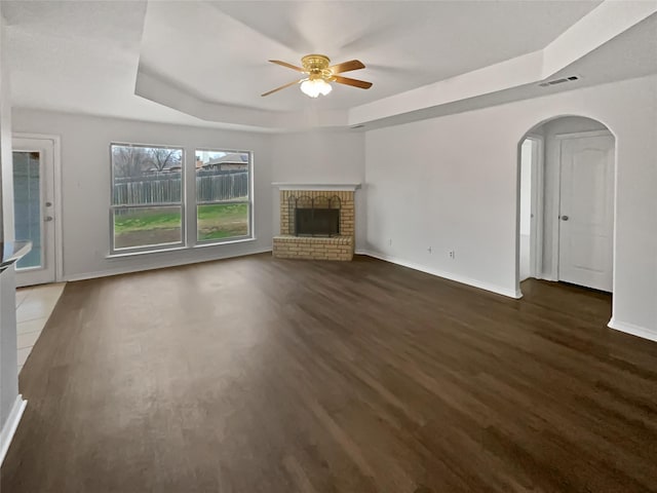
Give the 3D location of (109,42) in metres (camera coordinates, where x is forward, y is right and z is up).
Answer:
(2.83, -1.65, 1.53)

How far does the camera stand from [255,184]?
24.6 feet

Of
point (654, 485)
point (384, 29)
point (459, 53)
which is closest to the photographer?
point (654, 485)

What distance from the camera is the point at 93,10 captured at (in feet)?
7.63

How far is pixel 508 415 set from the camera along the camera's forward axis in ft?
7.54

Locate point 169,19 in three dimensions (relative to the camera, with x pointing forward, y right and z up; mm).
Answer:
(2904, -1225, 1756)

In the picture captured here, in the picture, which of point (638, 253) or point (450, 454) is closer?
point (450, 454)

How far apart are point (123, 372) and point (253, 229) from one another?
4923mm

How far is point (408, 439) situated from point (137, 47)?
3412mm

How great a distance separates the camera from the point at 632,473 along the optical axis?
5.98 ft

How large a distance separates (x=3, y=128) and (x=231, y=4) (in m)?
1.66

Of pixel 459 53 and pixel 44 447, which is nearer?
pixel 44 447

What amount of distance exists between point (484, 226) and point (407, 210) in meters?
1.53

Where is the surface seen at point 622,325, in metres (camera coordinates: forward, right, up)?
(3.62, 2.83, -0.76)

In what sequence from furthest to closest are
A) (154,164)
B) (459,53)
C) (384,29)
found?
1. (154,164)
2. (459,53)
3. (384,29)

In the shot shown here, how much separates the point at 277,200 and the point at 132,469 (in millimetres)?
6177

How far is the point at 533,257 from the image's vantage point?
5652 mm

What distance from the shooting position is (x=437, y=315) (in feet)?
13.4

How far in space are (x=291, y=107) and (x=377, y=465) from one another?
5535mm

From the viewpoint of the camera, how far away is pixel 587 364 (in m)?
2.95

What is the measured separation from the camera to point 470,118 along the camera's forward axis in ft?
16.8

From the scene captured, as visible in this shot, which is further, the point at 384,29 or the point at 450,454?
the point at 384,29

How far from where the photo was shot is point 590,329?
12.1 ft
